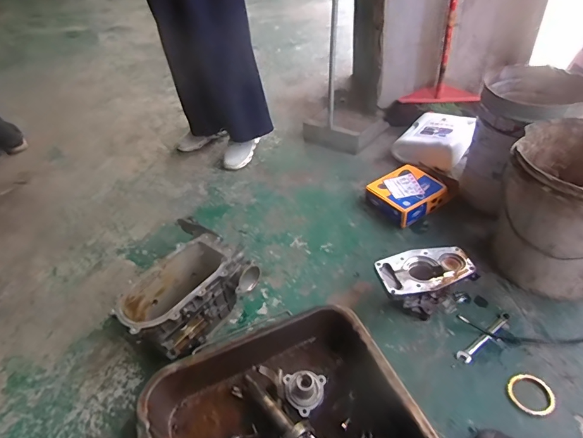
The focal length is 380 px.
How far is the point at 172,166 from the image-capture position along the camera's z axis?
1.396 m

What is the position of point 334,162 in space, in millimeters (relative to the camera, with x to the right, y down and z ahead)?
(159, -208, 1403)

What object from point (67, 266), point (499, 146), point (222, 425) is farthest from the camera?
point (67, 266)

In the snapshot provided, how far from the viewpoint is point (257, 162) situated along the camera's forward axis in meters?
1.432

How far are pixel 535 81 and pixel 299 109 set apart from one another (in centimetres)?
85.9

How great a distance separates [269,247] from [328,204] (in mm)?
255

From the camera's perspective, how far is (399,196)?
112.6 centimetres

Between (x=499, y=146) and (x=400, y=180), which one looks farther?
(x=400, y=180)

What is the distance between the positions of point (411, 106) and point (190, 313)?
3.781ft

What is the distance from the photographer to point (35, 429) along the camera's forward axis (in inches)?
29.88

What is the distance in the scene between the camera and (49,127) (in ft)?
5.675

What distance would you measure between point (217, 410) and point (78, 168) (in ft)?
3.772

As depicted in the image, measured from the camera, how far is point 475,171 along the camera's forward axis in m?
1.070

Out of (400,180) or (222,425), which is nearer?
(222,425)

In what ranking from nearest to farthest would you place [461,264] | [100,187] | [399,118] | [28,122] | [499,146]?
[461,264], [499,146], [100,187], [399,118], [28,122]

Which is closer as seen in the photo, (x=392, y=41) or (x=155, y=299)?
(x=155, y=299)

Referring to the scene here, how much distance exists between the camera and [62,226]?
48.70 inches

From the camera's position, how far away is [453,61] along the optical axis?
1.390 metres

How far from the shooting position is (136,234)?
1186 mm

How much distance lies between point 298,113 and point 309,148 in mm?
198

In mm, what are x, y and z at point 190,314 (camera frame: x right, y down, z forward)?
(-207, 197, 786)

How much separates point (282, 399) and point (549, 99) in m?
1.062

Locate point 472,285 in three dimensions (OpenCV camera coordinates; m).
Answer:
(0.435, 0.160, 0.917)
